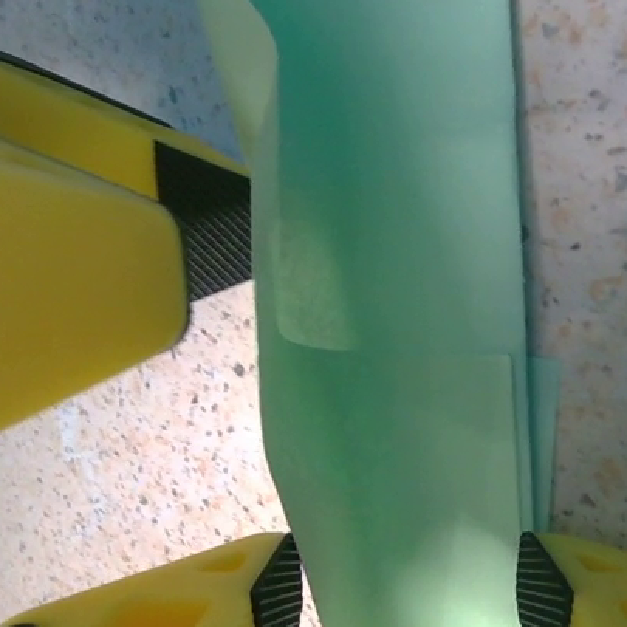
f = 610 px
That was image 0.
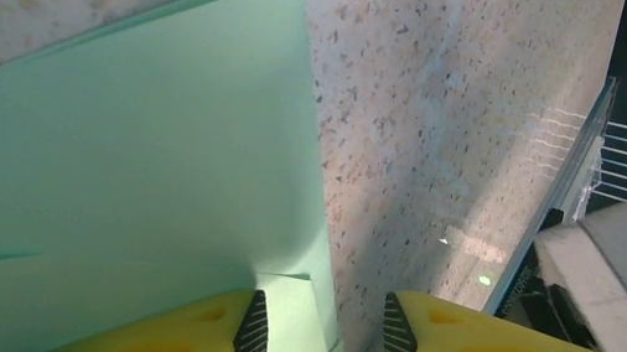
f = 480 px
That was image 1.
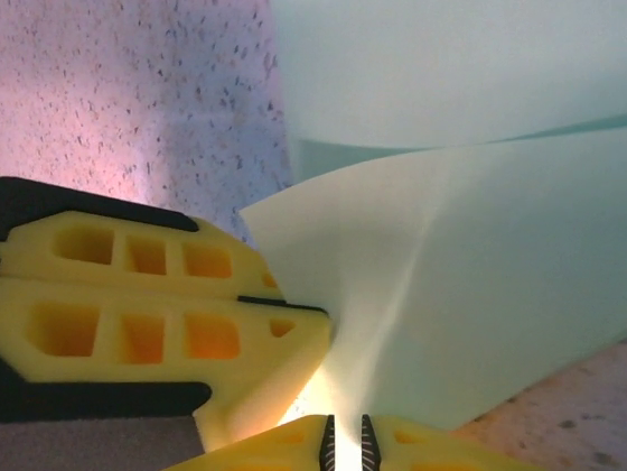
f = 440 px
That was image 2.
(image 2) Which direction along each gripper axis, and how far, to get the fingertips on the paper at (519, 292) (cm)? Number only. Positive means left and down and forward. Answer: -2.7, -3.9, -0.8
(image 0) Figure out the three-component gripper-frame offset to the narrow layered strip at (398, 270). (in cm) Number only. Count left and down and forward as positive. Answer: +0.2, -3.5, +3.5
